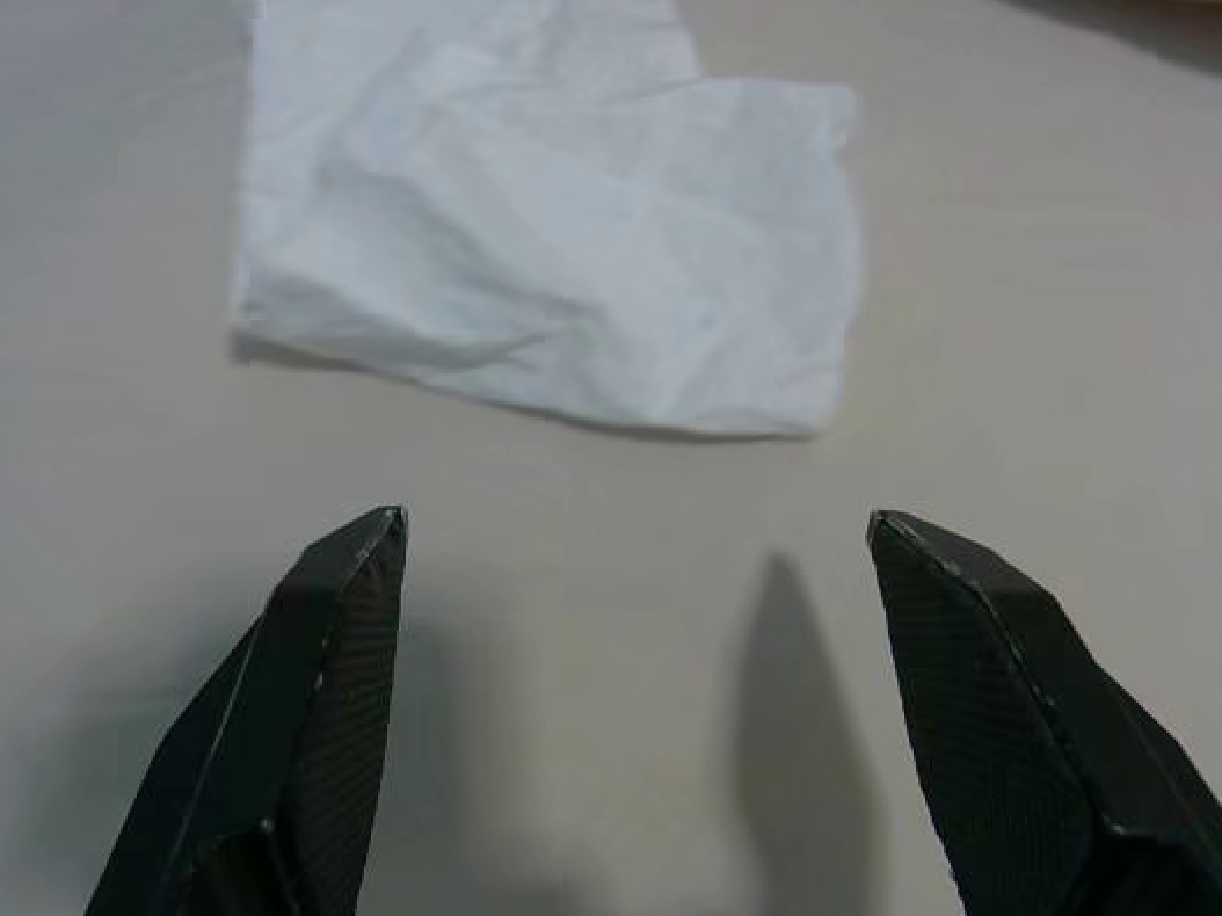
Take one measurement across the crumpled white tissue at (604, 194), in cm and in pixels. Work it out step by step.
True size ≈ 12.1 cm
Opposite edges: (242, 166), (857, 214)
Size in pixels = √((857 − 242)² + (214 − 166)²) = 617 px
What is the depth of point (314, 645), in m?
0.081
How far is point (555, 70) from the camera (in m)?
0.194
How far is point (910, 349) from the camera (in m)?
0.155
